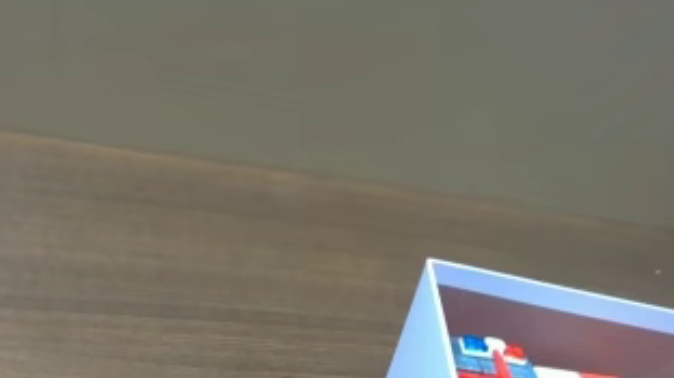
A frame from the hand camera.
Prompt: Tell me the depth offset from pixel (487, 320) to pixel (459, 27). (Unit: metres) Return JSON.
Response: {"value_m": 0.25}

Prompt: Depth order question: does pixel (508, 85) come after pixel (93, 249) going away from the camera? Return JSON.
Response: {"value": true}

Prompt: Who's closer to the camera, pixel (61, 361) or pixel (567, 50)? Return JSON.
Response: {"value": "pixel (61, 361)"}

